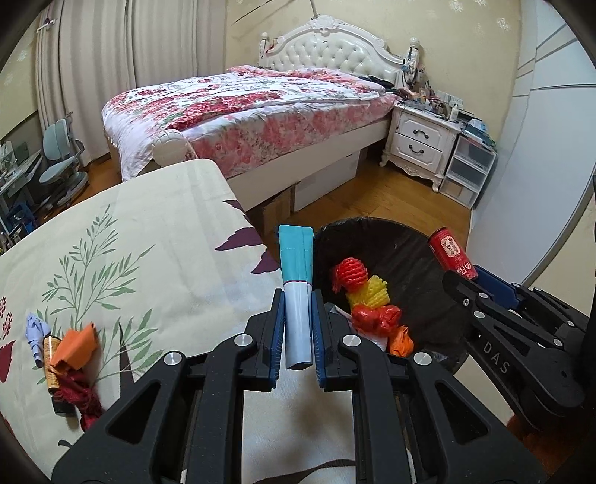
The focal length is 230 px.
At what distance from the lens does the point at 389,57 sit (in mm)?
1454

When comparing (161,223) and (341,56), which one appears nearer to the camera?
(161,223)

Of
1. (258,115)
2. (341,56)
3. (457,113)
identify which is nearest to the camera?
(258,115)

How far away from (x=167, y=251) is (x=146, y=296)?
0.180 feet

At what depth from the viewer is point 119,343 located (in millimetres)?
129

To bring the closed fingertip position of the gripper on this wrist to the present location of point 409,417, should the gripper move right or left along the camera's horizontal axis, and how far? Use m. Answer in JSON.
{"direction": "right", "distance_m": 0.036}

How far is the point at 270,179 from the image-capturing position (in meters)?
0.890

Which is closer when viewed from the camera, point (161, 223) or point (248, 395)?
point (248, 395)

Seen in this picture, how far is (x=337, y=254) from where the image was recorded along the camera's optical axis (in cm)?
37.1

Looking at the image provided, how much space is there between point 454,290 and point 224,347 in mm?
150

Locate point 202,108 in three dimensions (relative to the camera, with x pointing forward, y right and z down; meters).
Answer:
(0.576, -0.296, -0.406)

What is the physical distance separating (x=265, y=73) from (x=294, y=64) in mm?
531

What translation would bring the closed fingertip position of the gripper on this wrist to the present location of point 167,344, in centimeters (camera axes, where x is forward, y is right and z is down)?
(0.9, -9.8, 4.3)

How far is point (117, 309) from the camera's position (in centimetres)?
14.9

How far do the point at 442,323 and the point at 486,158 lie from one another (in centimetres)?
165.3

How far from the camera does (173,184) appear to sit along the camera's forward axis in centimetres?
29.3

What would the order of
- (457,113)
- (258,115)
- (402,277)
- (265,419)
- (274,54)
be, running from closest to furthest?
1. (265,419)
2. (402,277)
3. (258,115)
4. (457,113)
5. (274,54)

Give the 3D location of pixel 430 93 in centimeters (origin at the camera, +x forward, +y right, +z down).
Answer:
(143.3, 112.8, -126.1)

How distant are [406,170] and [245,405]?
6.336 feet

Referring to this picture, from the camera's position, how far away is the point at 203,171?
321mm

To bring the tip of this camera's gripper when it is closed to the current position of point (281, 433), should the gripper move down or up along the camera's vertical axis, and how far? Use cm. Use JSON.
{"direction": "down", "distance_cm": 8.7}

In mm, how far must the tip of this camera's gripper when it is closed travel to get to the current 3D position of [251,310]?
59

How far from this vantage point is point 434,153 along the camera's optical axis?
1423mm

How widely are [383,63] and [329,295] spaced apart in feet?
7.127

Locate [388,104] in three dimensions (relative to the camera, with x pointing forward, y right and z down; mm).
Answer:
(1353, 642, -978)

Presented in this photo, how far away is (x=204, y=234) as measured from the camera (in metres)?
0.225
